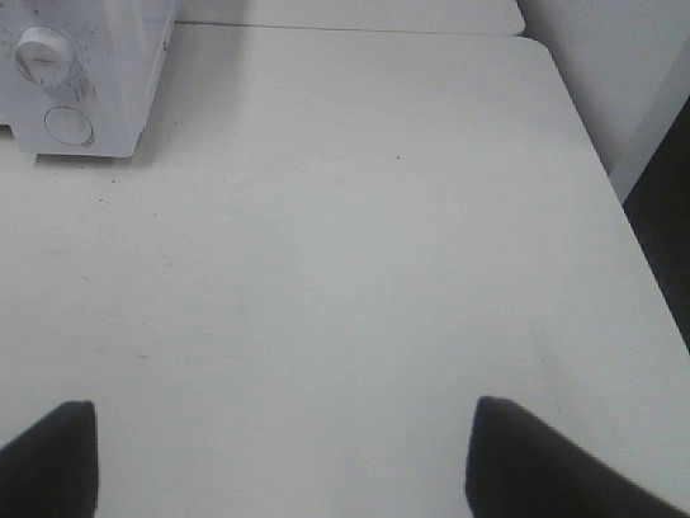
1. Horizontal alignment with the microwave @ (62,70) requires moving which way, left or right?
left
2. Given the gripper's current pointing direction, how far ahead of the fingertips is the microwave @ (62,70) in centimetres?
36.2 cm
